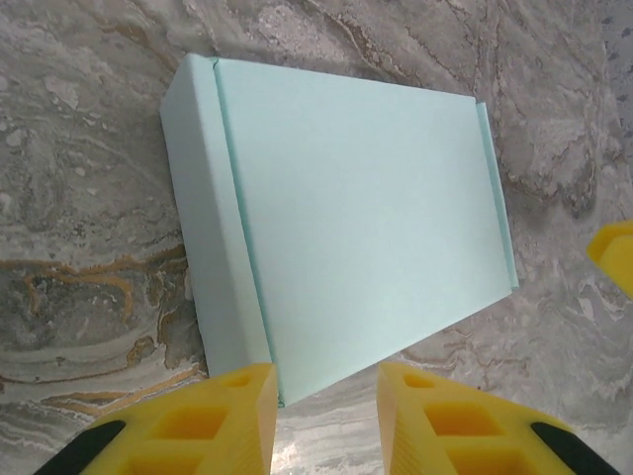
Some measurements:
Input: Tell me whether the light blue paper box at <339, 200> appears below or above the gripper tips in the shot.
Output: above
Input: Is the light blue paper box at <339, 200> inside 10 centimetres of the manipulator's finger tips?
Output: yes
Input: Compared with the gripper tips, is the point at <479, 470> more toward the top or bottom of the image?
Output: bottom
